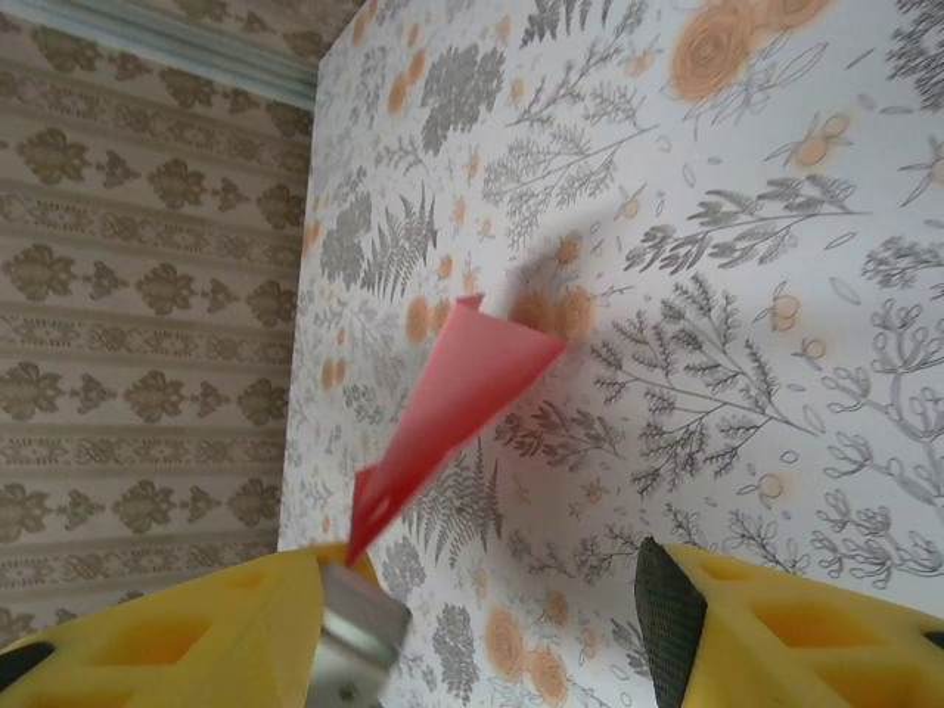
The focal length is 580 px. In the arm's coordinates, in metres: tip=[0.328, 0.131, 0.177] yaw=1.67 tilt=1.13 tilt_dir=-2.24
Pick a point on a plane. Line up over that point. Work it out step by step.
Plane: pixel (449, 407)
Where the gripper would land: (911, 526)
Error right in the image: about -0.175 m
Error up in the image: about 0.057 m
Image right, in the arm's axes = (cos(yaw), sin(yaw)) = (cos(1.67), sin(1.67)) = (-0.099, 0.995)
Image up, in the arm's axes = (-sin(yaw), cos(yaw)) = (-0.995, -0.099)
Move = error right * image right + error up * image up = -0.175 * (-0.099, 0.995) + 0.057 * (-0.995, -0.099) = (-0.039, -0.180) m
Target = tip + move = (0.328, 0.131) + (-0.039, -0.180) = (0.289, -0.049) m
Distance to move = sqrt((-0.039)^2 + (-0.180)^2) = 0.184 m
Already lined up (within 0.02 m)? 0.184 >= 0.02, so no
